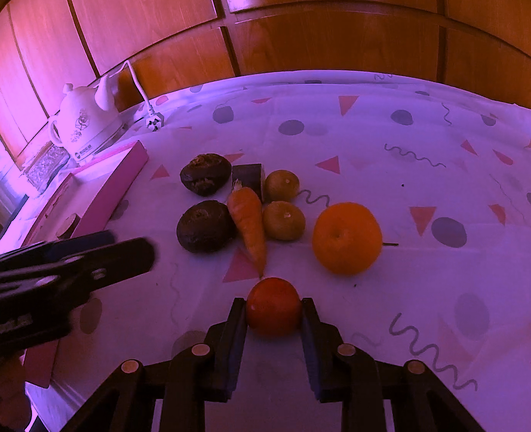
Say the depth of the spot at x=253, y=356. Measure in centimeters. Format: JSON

{"estimate_cm": 10.6}

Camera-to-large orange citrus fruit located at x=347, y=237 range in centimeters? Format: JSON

{"estimate_cm": 11.6}

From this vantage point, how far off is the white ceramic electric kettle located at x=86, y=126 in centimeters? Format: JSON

{"estimate_cm": 35.6}

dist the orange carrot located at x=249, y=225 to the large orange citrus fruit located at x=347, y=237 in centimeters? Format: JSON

{"estimate_cm": 6.1}

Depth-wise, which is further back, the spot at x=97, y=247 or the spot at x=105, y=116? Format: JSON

{"estimate": "spot at x=105, y=116"}

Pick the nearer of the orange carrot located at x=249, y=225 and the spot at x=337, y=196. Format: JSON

{"estimate": "orange carrot located at x=249, y=225"}

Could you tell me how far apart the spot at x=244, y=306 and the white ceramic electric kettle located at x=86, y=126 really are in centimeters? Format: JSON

{"estimate_cm": 49.6}

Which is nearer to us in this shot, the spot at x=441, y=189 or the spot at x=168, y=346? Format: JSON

{"estimate": "spot at x=168, y=346"}

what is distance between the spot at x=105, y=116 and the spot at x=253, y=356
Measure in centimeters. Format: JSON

{"estimate_cm": 52.4}

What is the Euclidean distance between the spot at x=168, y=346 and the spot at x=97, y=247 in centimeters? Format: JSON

{"estimate_cm": 8.7}

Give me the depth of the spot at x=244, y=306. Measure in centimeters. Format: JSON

{"estimate_cm": 10.8}

